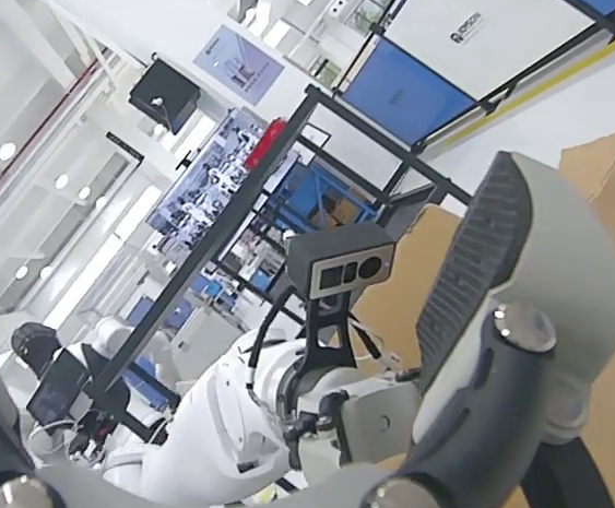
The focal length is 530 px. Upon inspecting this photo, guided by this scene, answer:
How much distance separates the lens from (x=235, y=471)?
0.485 metres

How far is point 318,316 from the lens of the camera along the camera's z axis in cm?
37.7

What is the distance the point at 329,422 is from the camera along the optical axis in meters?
0.358

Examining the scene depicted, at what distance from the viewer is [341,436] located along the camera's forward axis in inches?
13.45

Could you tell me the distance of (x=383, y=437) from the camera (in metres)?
0.335

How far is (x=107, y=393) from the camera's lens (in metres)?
1.143

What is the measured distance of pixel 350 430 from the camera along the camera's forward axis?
338mm

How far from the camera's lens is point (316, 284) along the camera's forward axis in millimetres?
356
